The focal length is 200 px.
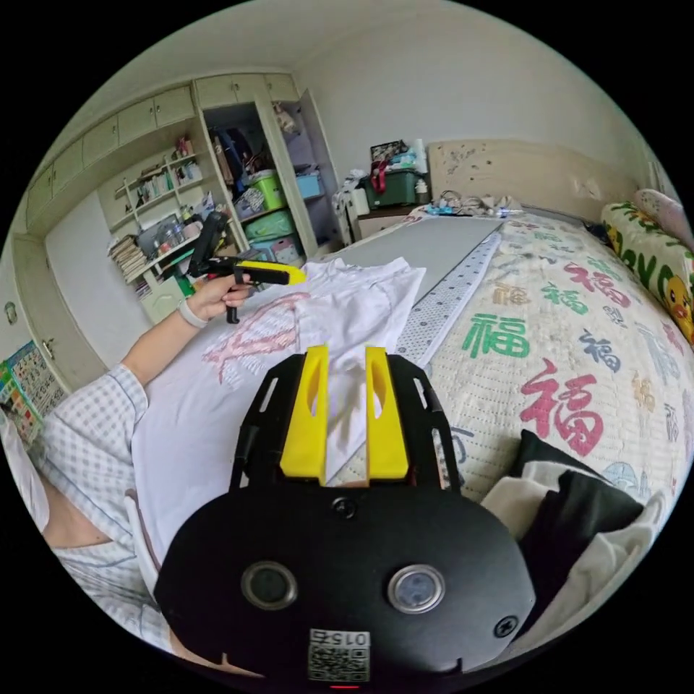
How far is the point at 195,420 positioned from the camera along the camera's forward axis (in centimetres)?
29.5

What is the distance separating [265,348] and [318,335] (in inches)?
4.66

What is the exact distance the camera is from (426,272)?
0.502 metres

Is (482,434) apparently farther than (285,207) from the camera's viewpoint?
No

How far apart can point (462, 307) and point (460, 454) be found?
0.939 feet

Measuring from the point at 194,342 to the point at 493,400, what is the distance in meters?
0.738

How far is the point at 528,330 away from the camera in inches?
10.48

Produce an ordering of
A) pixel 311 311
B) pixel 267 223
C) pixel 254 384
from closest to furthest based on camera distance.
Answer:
pixel 254 384, pixel 311 311, pixel 267 223

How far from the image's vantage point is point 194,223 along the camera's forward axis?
4.971 feet

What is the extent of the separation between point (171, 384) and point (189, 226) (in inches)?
81.73

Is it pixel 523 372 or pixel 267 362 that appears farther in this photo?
pixel 267 362

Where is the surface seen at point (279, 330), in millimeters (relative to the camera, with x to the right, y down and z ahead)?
(-148, -45, 443)

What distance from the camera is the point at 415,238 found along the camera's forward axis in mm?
800

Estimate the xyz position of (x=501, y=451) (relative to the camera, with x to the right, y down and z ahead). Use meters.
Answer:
(0.168, 0.108, 0.164)

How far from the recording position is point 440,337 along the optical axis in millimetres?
315

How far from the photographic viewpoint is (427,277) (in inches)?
18.78

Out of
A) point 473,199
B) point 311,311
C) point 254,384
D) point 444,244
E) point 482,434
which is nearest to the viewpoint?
point 482,434

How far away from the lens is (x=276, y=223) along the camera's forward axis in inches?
86.30

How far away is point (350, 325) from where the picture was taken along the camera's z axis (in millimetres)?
382

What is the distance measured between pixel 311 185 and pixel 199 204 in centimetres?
152.4

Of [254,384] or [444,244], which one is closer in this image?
[254,384]

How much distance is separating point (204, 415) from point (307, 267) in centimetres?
62.0

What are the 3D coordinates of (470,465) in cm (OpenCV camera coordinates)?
(13.0, 11.9, 16.9)
